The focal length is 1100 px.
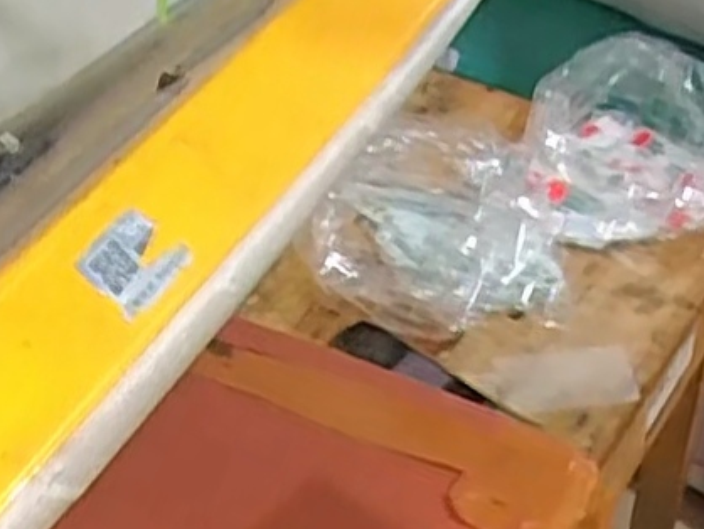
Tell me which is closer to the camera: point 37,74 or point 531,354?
point 531,354

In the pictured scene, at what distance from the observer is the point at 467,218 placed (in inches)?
33.59

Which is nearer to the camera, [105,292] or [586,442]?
[105,292]

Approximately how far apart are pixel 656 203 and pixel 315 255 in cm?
26.1

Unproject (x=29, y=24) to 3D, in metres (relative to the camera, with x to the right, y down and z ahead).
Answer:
(-0.279, -0.208, 0.960)

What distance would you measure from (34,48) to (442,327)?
0.47 m

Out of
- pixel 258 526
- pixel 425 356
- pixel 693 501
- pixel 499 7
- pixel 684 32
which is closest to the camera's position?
pixel 258 526

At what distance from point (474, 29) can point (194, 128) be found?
1.02 metres

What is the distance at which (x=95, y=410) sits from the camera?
242 millimetres

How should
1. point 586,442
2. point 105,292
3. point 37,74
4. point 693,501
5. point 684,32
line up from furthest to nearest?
point 693,501
point 684,32
point 37,74
point 586,442
point 105,292

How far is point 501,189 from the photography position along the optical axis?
83.1 centimetres

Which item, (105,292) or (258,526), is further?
(258,526)

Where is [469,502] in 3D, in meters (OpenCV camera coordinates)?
(0.055, 0.111, 0.514)

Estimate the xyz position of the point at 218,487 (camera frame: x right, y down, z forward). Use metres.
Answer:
(-0.065, 0.109, 0.543)

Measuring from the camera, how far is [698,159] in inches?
33.52

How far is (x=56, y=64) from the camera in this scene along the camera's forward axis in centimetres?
99.1

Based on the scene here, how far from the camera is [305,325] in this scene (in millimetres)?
810

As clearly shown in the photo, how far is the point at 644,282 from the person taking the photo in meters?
0.80

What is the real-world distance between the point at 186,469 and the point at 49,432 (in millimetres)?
323

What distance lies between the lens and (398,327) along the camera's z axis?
0.76 m

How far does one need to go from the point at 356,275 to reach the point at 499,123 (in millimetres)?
260

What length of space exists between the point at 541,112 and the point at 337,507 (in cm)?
41.3

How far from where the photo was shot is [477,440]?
21.12 inches
